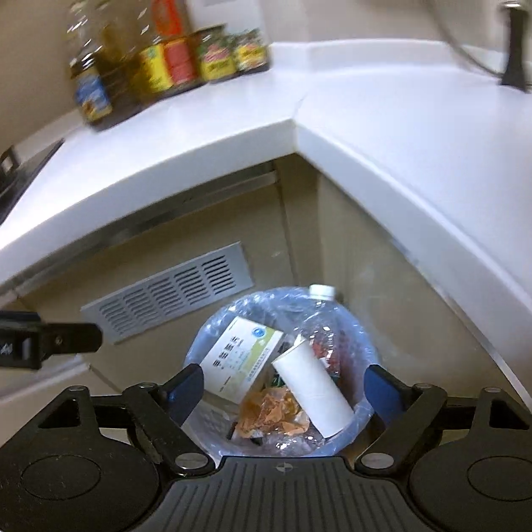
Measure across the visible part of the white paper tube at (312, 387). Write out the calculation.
True size ≈ 5.0 cm
Endpoints: (295, 400), (330, 376)
Size in pixels = sqrt((330 - 295)^2 + (400 - 376)^2) = 42 px
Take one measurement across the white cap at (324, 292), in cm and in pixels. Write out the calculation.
True size ≈ 3.6 cm
Endpoints: (309, 291), (337, 293)
Size in pixels = sqrt((337 - 309)^2 + (293 - 291)^2) = 28 px
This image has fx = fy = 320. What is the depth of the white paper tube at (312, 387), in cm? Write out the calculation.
Distance from the camera = focal length * true size / size in pixels = 320 * 5.0 / 42 = 38.1 cm
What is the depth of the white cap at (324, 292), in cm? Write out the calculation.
Distance from the camera = focal length * true size / size in pixels = 320 * 3.6 / 28 = 41.1 cm
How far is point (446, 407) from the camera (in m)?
0.074
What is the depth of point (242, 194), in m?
0.332
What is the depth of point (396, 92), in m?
0.321
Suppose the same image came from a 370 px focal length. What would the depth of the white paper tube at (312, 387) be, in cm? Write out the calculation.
Distance from the camera = focal length * true size / size in pixels = 370 * 5.0 / 42 = 44.0 cm
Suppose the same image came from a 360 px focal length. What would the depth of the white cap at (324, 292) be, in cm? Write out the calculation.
Distance from the camera = focal length * true size / size in pixels = 360 * 3.6 / 28 = 46.3 cm
